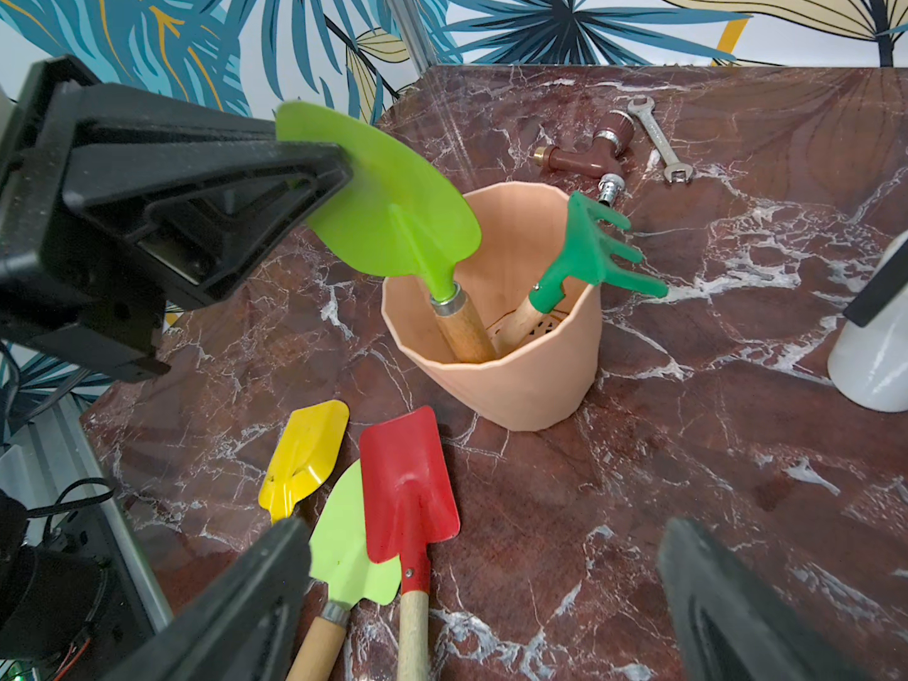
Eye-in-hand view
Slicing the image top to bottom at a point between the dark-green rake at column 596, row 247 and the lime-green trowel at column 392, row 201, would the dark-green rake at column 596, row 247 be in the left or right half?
right
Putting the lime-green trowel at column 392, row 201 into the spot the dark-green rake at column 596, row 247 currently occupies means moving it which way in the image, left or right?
right
